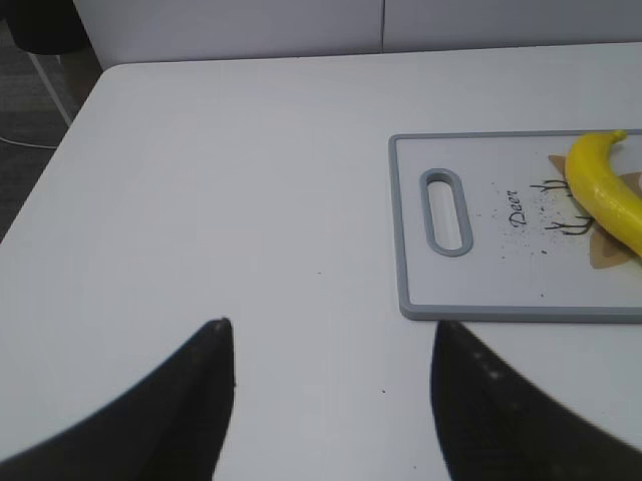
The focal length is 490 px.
is the gripper right of the board at 482,291
True or false? -> false
How far forward along the tool axis does the board at 482,291 sit relative to the gripper's fingertips? Measure in centimeters. -> 25.4
